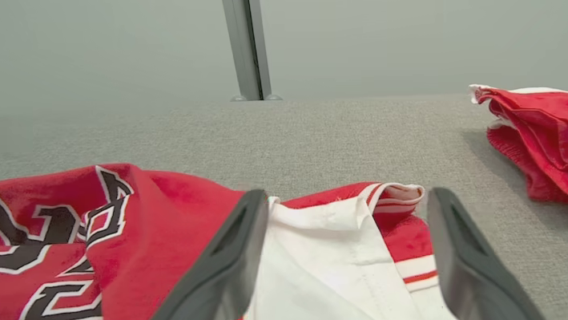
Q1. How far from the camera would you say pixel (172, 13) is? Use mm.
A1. around 776mm

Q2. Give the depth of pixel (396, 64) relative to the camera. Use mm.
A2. around 777mm

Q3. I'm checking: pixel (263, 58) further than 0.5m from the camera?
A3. yes

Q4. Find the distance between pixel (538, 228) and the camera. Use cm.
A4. around 23.8cm

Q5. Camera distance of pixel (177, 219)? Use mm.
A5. around 201mm

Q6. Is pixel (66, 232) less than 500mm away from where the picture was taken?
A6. yes

